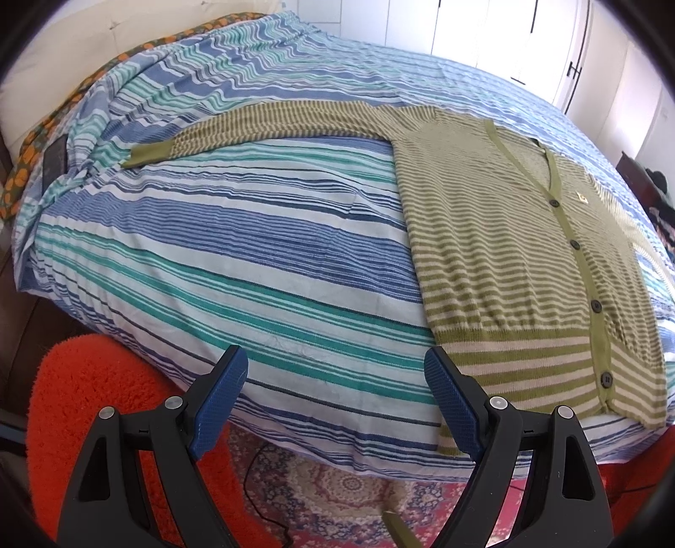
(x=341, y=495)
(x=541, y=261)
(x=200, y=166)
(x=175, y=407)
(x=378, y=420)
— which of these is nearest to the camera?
(x=175, y=407)

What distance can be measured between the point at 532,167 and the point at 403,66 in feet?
2.341

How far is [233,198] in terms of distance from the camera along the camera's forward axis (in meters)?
0.225

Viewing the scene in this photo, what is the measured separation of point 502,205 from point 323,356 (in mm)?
245

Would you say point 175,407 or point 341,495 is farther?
point 341,495

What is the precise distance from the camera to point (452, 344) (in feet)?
0.488

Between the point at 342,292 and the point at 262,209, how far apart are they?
0.107 m

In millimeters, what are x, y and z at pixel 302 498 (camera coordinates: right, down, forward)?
(-72, 496, 430)

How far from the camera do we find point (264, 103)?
14.50 inches

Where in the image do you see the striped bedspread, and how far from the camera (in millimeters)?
(236, 253), 183 millimeters

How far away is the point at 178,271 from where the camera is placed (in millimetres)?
174

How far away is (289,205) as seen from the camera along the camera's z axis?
21.9cm

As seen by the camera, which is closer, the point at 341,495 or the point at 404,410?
the point at 404,410

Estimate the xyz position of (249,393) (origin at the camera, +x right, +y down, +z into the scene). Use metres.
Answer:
(-0.052, 0.071, 0.143)

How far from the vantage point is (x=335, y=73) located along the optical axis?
53.2 centimetres

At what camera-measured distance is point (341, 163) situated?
26.7 centimetres

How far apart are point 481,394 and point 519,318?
4.63 inches

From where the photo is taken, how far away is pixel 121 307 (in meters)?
0.160
